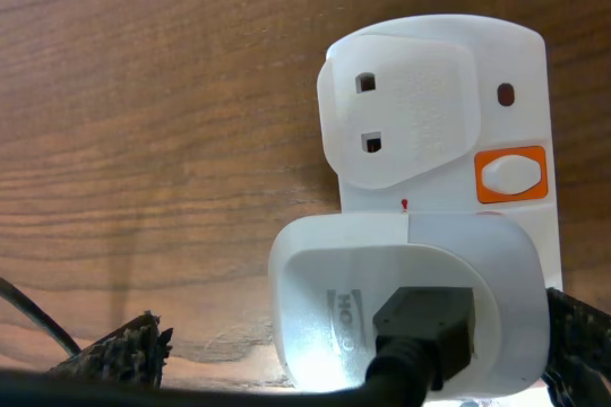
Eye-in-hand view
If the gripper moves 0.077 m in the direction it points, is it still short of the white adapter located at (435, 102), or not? no
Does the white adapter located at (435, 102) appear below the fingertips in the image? no
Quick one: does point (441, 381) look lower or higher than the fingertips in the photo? lower
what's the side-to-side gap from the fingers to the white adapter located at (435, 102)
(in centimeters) right by 3.0 cm
